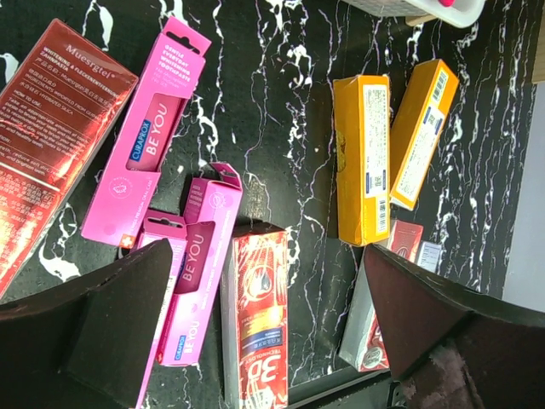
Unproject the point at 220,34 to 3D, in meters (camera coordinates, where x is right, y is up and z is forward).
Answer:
(-0.048, 0.155, 0.296)

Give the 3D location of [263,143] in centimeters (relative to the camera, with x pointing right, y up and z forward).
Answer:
(-1.0, 6.5, 33.5)

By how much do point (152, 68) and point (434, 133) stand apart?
1.124ft

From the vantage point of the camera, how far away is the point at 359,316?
16.51 inches

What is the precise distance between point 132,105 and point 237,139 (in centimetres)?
10.6

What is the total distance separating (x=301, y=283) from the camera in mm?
389

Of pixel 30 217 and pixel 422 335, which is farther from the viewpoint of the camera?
pixel 30 217

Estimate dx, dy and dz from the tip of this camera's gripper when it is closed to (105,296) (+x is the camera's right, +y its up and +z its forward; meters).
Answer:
(-0.044, -0.005, -0.060)

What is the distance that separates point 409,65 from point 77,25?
1.250ft

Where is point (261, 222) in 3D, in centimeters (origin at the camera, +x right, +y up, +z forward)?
(-1.2, -1.6, 34.2)

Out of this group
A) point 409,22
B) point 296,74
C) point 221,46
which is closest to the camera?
point 221,46

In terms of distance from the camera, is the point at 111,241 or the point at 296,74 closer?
the point at 111,241

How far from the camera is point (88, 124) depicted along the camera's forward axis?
0.713ft

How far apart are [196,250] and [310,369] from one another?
0.241 meters

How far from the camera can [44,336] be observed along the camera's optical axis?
6.5 cm

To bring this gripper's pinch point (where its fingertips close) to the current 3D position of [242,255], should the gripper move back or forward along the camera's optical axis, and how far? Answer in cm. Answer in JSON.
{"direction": "forward", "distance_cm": 14.4}

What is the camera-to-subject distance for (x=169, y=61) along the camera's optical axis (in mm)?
245

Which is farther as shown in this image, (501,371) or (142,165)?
(142,165)

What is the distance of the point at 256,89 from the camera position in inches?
12.70

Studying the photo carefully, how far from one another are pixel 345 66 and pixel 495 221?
464mm

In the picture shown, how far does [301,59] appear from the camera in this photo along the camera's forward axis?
34.5 cm

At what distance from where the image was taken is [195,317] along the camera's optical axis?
0.922ft

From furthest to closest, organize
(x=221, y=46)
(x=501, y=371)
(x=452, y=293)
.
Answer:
(x=221, y=46), (x=452, y=293), (x=501, y=371)

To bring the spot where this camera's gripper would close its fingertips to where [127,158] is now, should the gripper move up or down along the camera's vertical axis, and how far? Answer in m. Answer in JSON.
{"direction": "up", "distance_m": 0.055}

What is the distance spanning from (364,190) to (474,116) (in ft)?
1.032

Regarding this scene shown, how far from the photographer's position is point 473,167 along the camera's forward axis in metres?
0.559

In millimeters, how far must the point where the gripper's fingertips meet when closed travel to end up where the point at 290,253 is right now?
228
